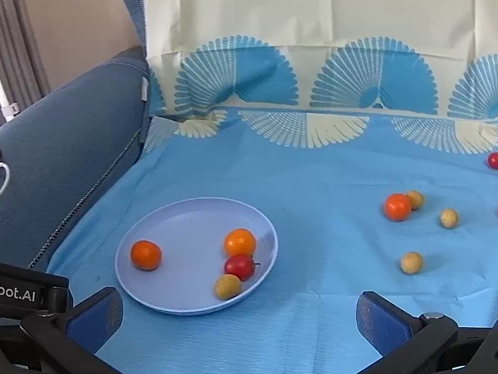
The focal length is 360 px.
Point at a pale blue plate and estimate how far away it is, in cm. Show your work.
Location: (189, 231)
Opposite edges: (115, 256), (276, 256)
Size in pixels = 276 − 115 = 161 px
Physical size ≈ 19.1 cm
Distance from the camera = focal length × physical size ÷ size in pixels = 360 × 19.1 ÷ 161 = 42.7 cm
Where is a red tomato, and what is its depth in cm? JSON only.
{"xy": [397, 207], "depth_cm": 43.5}
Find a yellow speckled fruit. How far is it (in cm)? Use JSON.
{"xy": [229, 285], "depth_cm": 36.8}
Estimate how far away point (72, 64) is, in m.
0.95
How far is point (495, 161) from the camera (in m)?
0.49
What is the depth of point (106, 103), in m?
0.60
